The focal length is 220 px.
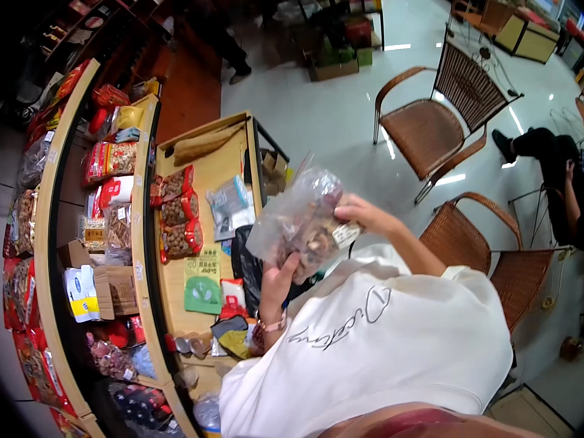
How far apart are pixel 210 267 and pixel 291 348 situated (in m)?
0.792

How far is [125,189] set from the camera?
2.134ft

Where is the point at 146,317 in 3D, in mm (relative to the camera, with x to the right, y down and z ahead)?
(-496, 328, 584)

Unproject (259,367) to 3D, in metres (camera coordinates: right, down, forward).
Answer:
(-0.056, 0.239, 0.302)

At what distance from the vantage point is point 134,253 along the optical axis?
612mm

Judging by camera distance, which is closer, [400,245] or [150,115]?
[400,245]

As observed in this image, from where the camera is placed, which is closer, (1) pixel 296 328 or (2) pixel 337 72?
(1) pixel 296 328

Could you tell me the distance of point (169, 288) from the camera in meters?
1.018

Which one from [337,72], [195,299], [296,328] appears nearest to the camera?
[296,328]

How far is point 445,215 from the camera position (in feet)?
2.926

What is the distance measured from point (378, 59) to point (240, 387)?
7.927ft

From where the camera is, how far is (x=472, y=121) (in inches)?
29.61

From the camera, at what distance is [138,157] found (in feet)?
2.282

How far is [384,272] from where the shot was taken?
16.52 inches

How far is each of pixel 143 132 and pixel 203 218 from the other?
0.511m

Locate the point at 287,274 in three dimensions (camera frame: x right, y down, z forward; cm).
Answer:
(-0.8, 8.4, 33.5)

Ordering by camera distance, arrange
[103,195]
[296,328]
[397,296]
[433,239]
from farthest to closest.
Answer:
[433,239] > [103,195] > [296,328] > [397,296]

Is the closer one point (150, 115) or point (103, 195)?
point (103, 195)

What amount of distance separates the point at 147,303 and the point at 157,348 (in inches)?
6.39

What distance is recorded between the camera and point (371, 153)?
4.738 feet

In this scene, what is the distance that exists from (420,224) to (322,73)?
1.429 meters

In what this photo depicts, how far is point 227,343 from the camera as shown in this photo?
2.647 feet

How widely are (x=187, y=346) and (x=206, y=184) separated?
816mm
